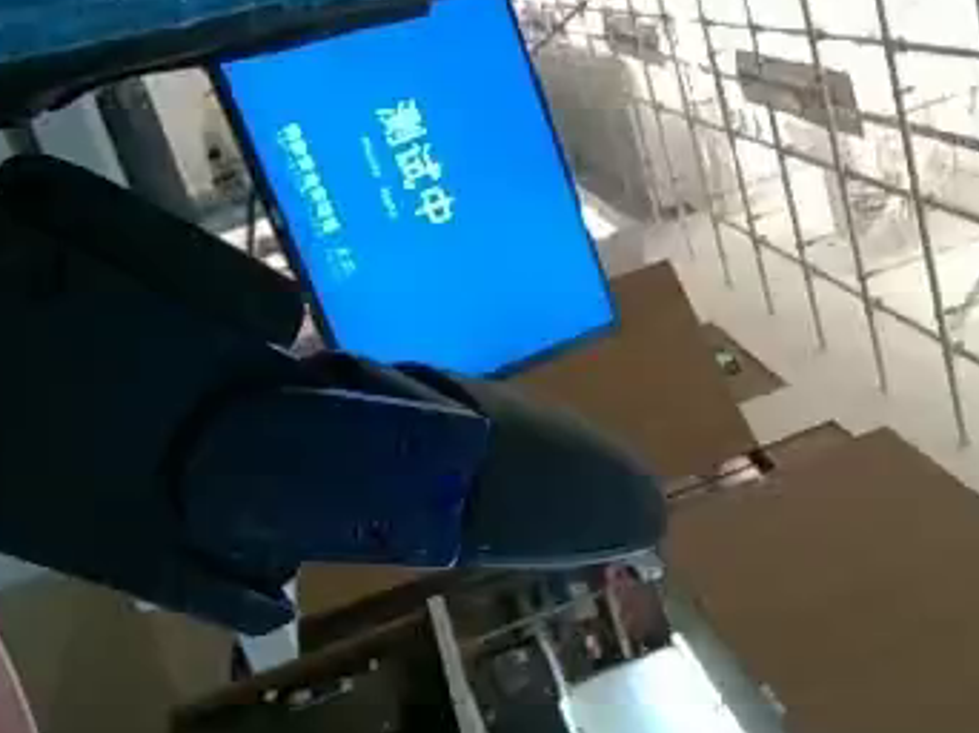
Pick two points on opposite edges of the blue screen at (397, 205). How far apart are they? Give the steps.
Actual span ≈ 32.1 cm
Edges: (289, 243), (562, 149)
Span in the image = √((562 − 289)² + (243 − 149)²) = 289 px
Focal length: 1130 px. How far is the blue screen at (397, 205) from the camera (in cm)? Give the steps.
Depth = focal length × actual span / span in the image = 1130 × 32.1 / 289 = 125.5 cm
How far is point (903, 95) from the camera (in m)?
4.399
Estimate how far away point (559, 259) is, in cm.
127.8
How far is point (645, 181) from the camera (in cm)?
633.3
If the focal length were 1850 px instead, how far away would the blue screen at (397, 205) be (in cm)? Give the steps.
Depth = focal length × actual span / span in the image = 1850 × 32.1 / 289 = 205.5 cm
